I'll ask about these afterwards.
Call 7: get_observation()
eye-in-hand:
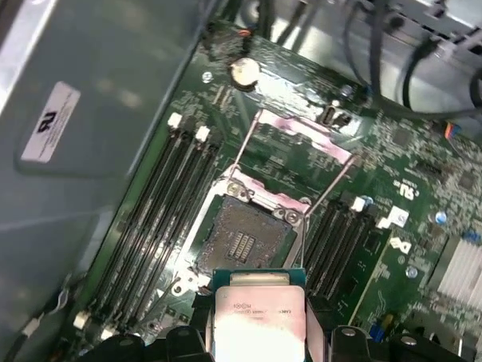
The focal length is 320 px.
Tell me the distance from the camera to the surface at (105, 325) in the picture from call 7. 21.1 cm or so.
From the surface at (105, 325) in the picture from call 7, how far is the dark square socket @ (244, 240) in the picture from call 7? ~11.0 cm
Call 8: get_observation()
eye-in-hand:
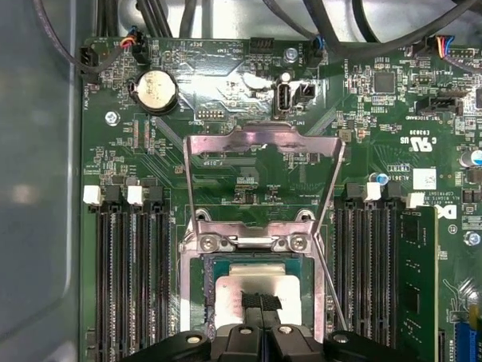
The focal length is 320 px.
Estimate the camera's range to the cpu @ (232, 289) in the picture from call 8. About 15.9 cm from the camera.
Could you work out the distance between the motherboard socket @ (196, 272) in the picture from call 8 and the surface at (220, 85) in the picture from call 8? I'd say 10.1 cm.
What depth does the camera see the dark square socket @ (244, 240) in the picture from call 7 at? Its depth is about 22.5 cm.
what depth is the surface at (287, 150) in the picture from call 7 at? 23.1 cm, roughly.
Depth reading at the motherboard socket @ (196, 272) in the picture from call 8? Maybe 16.5 cm.
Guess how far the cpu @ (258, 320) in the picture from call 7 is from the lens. 14.6 cm, roughly.
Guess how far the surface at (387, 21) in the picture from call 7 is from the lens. It's about 24.8 cm away.
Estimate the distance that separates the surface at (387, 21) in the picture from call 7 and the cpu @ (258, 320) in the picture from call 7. Just about 24.0 cm.
